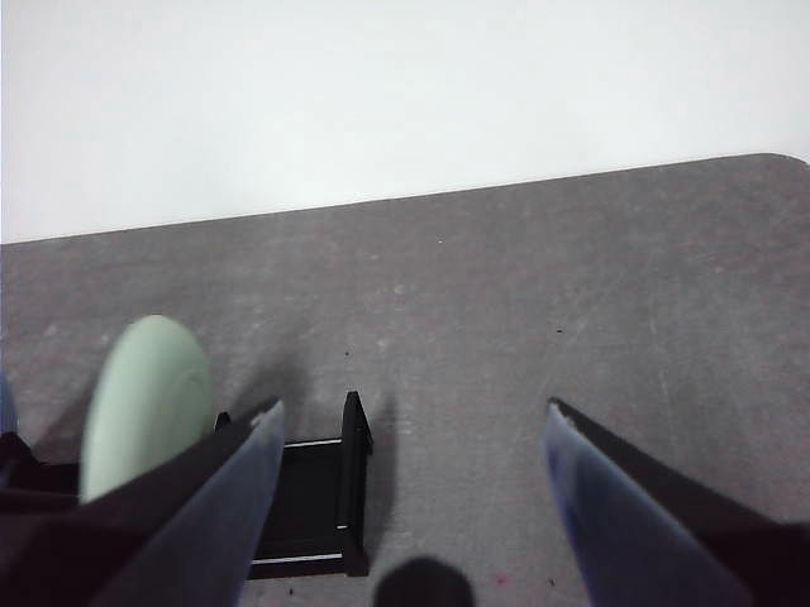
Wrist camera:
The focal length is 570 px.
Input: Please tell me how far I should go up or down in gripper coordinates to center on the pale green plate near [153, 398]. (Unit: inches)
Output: down by 4.2
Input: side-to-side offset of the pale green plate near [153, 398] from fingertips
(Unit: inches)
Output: left by 6.2
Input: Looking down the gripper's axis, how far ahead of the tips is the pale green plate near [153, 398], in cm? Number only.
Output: 18.6
